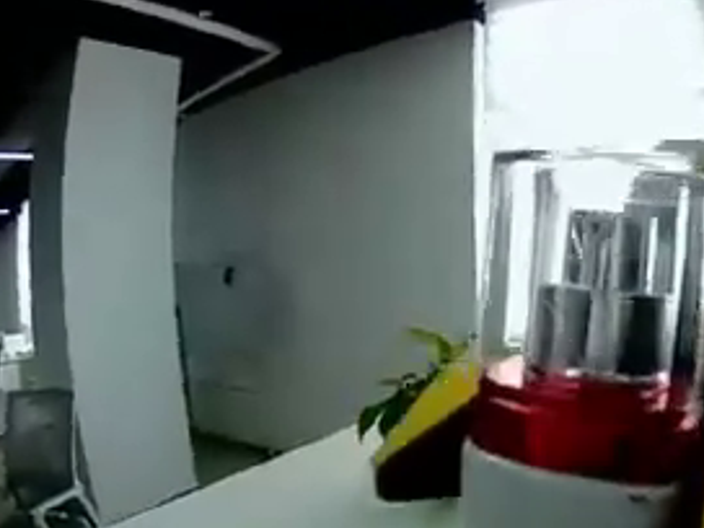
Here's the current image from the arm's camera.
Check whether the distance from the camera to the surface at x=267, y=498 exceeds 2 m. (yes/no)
No
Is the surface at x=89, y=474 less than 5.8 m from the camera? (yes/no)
Yes
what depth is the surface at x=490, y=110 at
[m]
2.63
